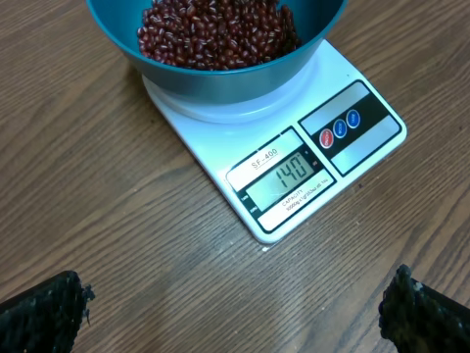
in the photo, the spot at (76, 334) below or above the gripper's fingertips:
Below.
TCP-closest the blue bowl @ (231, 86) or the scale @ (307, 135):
The blue bowl.
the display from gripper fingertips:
15.5 cm.
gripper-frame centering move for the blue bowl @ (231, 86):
Left by 0.5 cm, up by 3.7 cm.
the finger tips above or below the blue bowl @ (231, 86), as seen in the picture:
Below.
